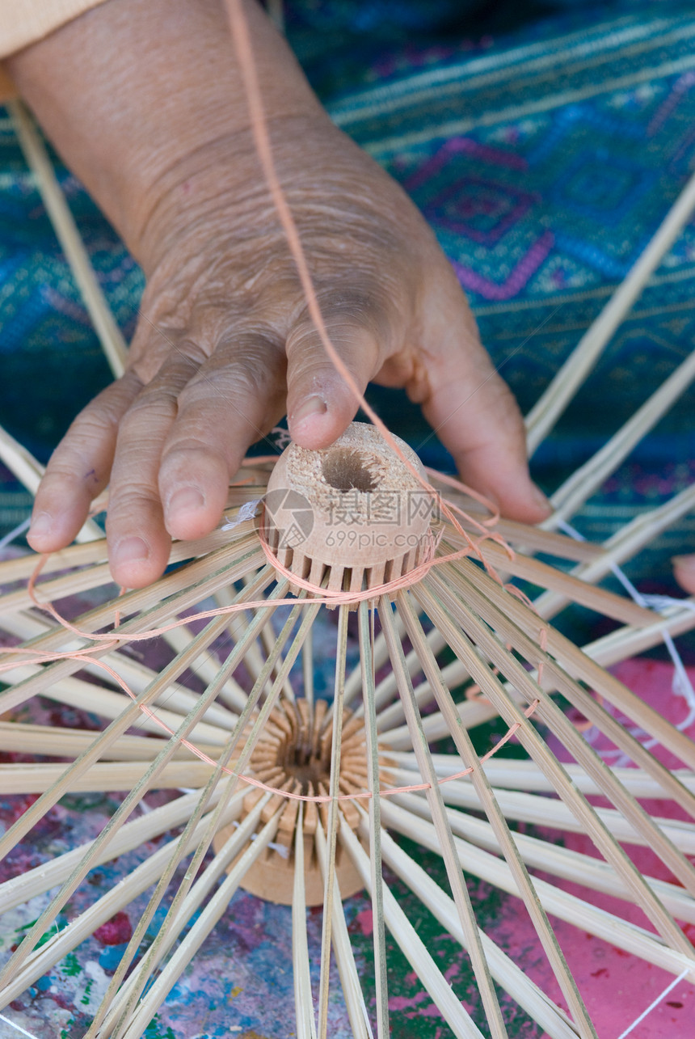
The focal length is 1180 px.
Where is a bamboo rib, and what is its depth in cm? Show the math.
Pixel: (69, 238)
Endpoints: (13, 101), (123, 371)
Size in the image = √((123 - 13)² + (371 - 101)²) = 292 px
Physical size ≈ 11.0 cm
Distance from the camera = focal length × physical size / size in the image = 1180 × 11.0 / 292 = 44.5 cm
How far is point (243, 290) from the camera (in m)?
0.37
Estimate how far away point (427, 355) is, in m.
0.39
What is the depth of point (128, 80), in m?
0.42
